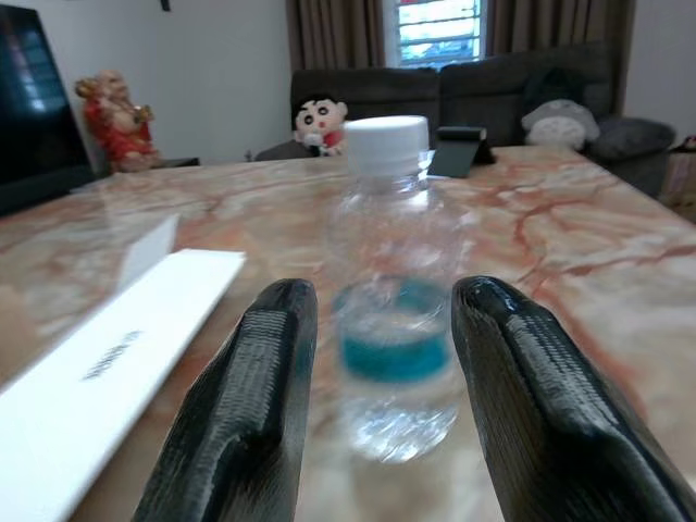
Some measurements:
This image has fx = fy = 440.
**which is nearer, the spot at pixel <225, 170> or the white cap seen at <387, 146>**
The white cap seen at <387, 146>

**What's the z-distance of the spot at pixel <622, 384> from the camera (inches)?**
8.7 in

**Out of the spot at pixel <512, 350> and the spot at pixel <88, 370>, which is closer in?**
The spot at pixel <512, 350>

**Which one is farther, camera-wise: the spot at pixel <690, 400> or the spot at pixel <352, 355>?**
The spot at pixel <690, 400>

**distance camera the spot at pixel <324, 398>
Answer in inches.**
9.2 in

